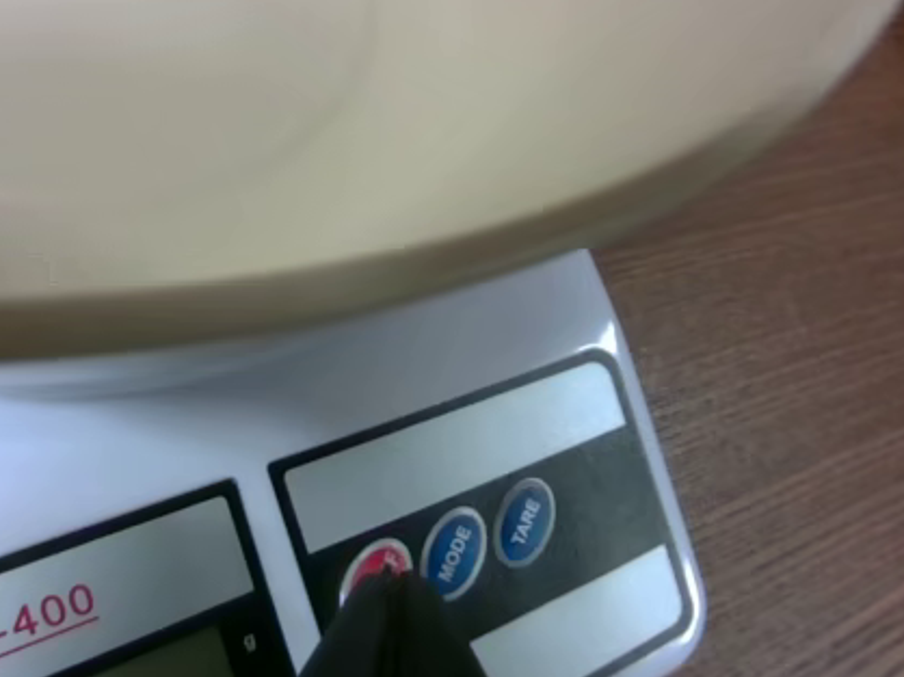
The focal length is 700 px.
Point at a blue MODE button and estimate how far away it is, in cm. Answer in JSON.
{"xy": [455, 546], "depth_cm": 11.7}
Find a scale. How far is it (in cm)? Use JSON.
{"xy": [27, 574], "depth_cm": 9.4}
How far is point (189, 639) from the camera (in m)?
0.101
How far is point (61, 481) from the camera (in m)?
0.098
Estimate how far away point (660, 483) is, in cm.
13.4
